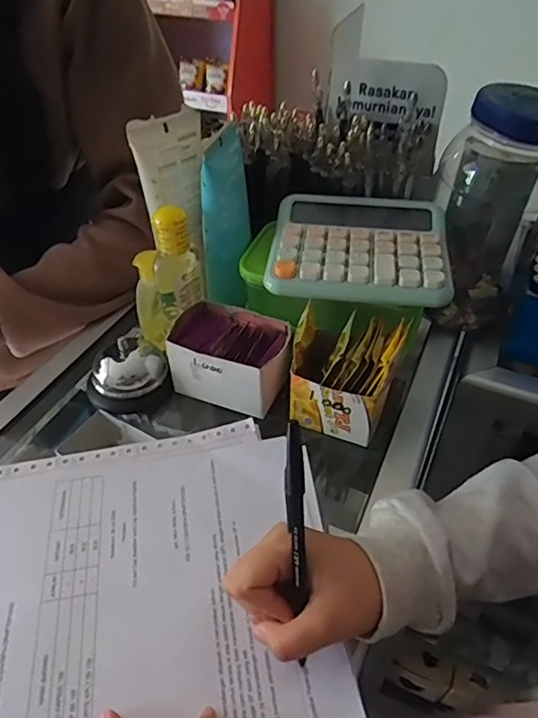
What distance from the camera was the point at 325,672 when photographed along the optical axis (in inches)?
12.52

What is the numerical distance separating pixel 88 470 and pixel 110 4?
0.484 metres

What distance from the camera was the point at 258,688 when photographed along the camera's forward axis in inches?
12.24

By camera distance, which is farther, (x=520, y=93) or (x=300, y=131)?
(x=300, y=131)

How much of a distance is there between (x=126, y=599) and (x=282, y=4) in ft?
6.777

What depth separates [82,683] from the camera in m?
0.314

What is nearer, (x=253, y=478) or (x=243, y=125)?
(x=253, y=478)

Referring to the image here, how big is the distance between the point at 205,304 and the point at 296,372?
12.8 centimetres

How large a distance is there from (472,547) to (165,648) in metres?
0.203

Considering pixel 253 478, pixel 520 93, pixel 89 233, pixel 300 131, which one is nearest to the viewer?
pixel 253 478

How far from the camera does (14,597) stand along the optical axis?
34.8 centimetres

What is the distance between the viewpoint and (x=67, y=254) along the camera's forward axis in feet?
1.817

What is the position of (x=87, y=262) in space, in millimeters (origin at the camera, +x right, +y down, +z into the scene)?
(-190, -101, 555)

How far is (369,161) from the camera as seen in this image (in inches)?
18.85

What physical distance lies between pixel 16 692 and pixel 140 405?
0.231 m

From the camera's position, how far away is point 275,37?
74.97 inches

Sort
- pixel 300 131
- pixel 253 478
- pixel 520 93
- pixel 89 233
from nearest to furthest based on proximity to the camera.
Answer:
pixel 253 478 < pixel 520 93 < pixel 300 131 < pixel 89 233

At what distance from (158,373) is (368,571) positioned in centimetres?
26.6

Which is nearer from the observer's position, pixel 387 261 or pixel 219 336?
pixel 387 261

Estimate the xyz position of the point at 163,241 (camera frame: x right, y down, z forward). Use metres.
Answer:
(-0.089, -0.099, 0.446)

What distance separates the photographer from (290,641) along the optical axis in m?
0.286

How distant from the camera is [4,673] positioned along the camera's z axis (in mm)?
317

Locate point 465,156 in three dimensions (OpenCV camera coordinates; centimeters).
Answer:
(18.7, -19.3, 49.9)
